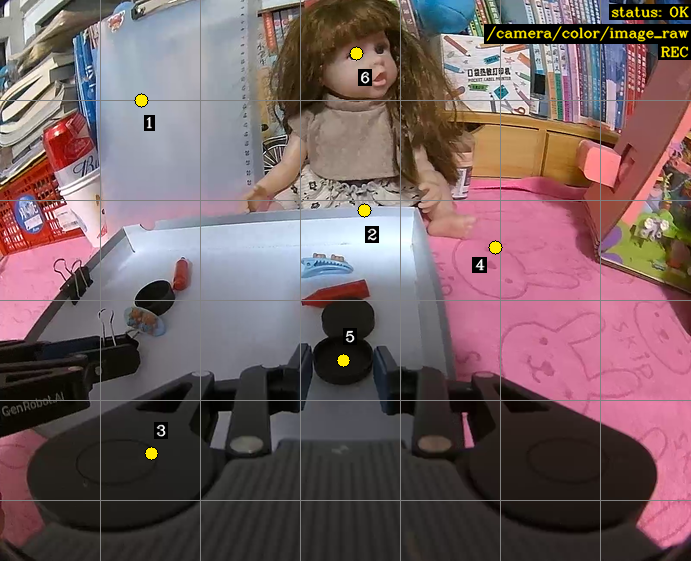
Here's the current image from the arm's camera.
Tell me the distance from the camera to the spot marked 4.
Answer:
Approx. 25.9 cm.
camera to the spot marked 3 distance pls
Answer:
Approx. 4.7 cm.
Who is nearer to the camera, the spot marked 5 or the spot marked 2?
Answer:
The spot marked 5.
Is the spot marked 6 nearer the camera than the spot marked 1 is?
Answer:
Yes.
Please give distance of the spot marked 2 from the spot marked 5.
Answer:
Approx. 13.5 cm.
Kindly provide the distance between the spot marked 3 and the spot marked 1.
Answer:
Approx. 38.9 cm.
